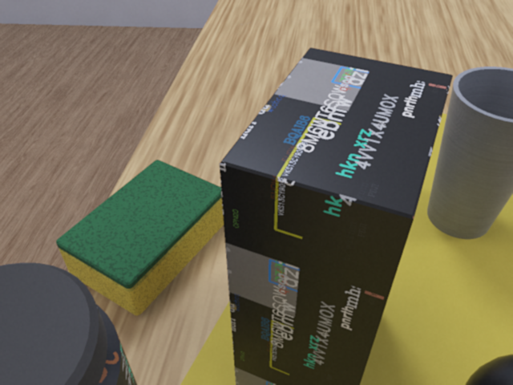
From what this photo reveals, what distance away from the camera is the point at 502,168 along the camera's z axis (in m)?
0.294

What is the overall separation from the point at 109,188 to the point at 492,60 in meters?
1.289

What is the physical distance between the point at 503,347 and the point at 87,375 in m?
0.257

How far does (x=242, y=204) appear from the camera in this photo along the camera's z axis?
15.9 centimetres

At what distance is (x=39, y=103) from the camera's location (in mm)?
1960

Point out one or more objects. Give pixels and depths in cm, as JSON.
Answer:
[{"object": "sponge", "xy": [143, 235], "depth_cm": 30.6}, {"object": "box", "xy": [324, 213], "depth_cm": 14.6}]

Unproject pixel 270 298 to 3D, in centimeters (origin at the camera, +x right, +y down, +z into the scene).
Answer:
(0.6, 4.3, 18.9)

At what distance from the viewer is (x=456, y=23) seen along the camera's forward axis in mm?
628

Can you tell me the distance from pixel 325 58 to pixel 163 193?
17.5 cm

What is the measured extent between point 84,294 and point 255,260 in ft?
0.207

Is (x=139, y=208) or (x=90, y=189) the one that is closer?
(x=139, y=208)

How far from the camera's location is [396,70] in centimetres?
19.2

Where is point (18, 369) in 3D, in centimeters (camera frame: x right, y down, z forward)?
(-6.2, 4.6, 12.1)

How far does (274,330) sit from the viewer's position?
0.668 ft

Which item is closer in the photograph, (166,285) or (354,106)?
(354,106)

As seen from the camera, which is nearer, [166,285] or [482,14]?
[166,285]

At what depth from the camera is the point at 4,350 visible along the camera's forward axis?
0.411 ft

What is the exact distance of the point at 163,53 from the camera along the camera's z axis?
228.5cm
